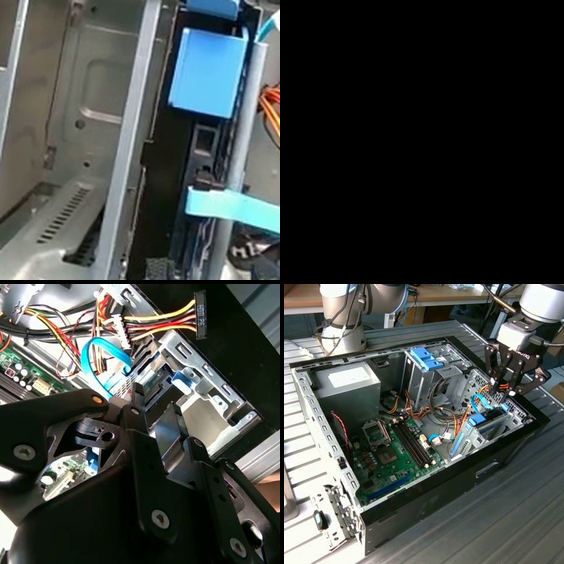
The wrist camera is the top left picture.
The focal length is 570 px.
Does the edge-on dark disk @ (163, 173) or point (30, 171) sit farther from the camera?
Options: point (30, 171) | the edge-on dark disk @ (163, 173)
point (30, 171)
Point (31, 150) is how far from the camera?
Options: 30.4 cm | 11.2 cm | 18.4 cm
30.4 cm
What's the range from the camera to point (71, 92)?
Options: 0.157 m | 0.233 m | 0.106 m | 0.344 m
0.344 m
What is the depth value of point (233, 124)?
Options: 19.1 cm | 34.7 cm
19.1 cm
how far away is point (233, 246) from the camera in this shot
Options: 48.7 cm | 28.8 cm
28.8 cm
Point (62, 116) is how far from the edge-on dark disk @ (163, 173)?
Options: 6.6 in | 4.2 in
6.6 in
